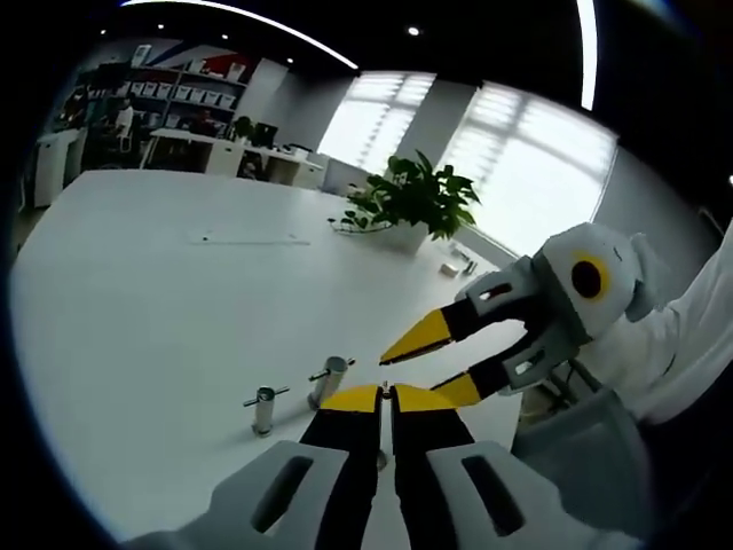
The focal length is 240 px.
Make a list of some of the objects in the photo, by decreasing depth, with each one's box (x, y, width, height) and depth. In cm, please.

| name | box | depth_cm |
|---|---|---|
| white desk | [141, 128, 182, 58] | 302.8 |
| white storage box | [219, 94, 17, 15] | 300.4 |
| green potted plant | [232, 116, 21, 26] | 230.3 |
| green potted plant | [337, 151, 143, 102] | 81.2 |
| small metal cylinder | [308, 356, 41, 54] | 19.6 |
| small metal cylinder | [243, 386, 47, 51] | 13.6 |

